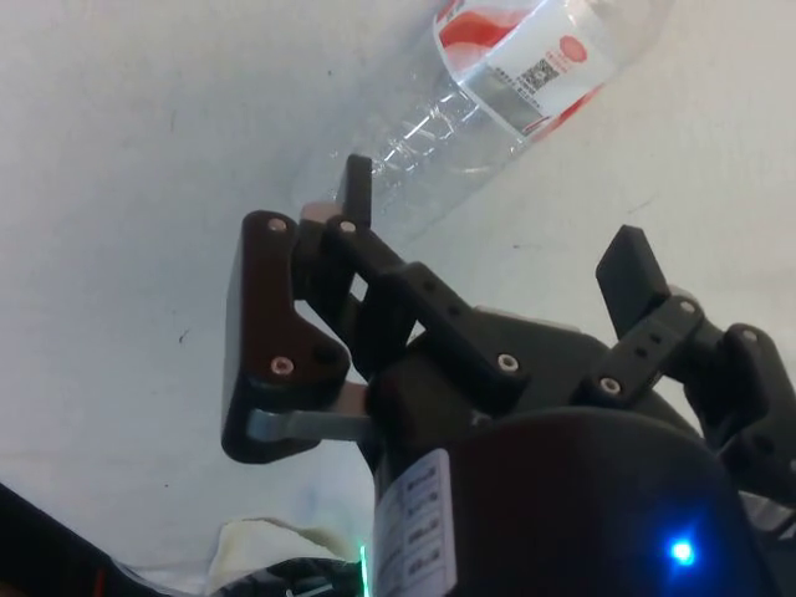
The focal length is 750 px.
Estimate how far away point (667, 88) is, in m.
0.381
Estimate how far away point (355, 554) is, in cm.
72.0
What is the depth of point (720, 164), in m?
0.422
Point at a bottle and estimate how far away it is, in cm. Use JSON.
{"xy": [499, 74], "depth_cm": 30.2}
